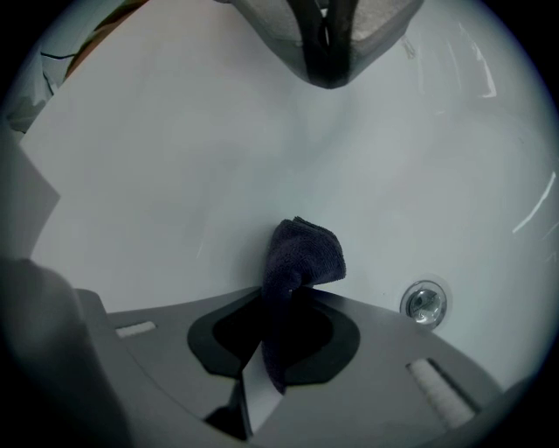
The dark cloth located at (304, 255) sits 69 mm from the camera.
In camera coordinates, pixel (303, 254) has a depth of 70 mm.
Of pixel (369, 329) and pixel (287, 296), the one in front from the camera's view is pixel (369, 329).
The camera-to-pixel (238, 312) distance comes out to 53 mm.
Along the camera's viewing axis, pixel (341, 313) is 47 mm out.
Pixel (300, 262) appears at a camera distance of 67 mm.
